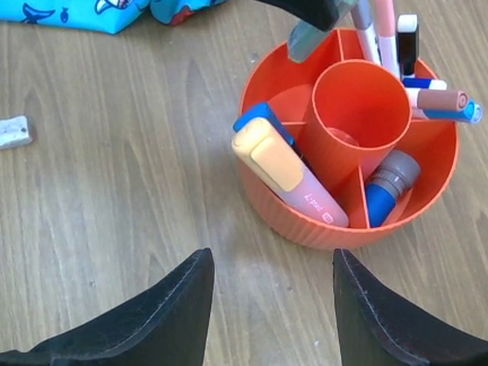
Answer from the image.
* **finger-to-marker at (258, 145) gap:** 9 centimetres
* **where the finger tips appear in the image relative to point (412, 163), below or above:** below
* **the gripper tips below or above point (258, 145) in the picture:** below
